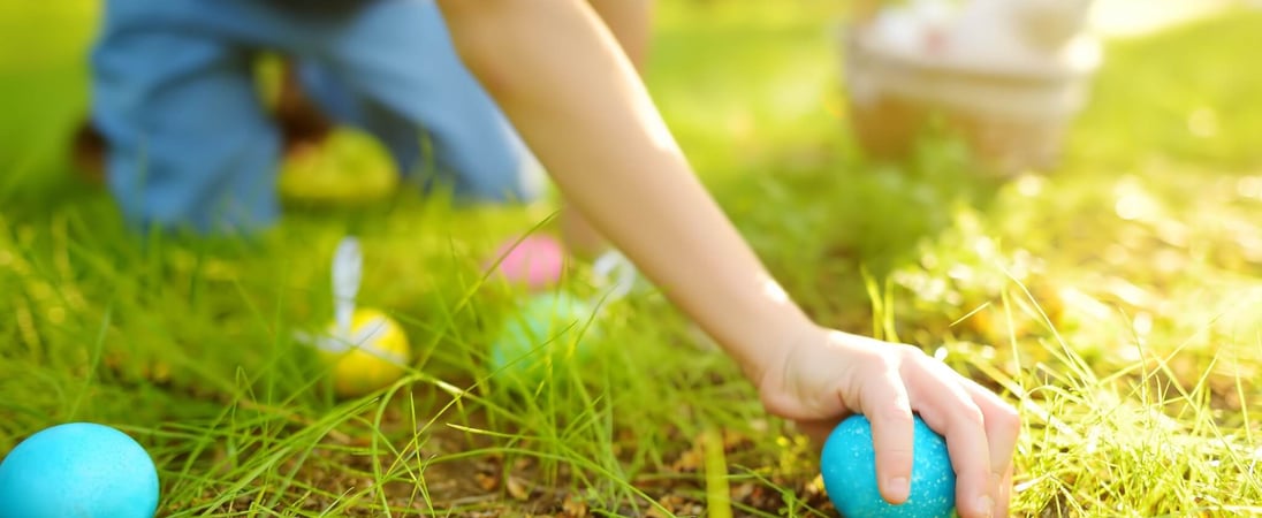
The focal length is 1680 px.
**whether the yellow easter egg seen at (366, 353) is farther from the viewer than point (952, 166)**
No.

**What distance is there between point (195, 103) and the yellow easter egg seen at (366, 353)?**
About 0.42 metres apart.

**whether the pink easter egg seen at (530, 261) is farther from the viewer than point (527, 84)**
Yes.

